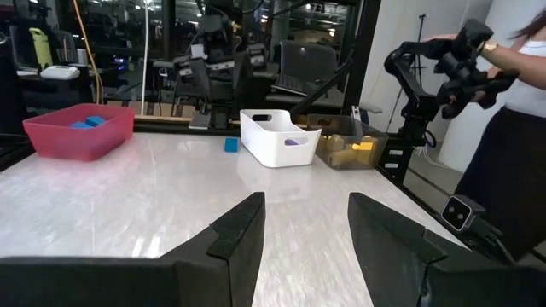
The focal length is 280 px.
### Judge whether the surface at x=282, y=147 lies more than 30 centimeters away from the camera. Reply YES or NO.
YES

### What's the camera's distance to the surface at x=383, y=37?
It's about 326.8 centimeters away.

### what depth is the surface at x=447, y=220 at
The depth is 44.5 centimeters.

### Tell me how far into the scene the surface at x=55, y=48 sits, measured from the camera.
Close to 192.2 centimeters.

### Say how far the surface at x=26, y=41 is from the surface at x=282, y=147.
approx 227.4 centimeters

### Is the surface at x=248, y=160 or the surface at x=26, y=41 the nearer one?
the surface at x=248, y=160

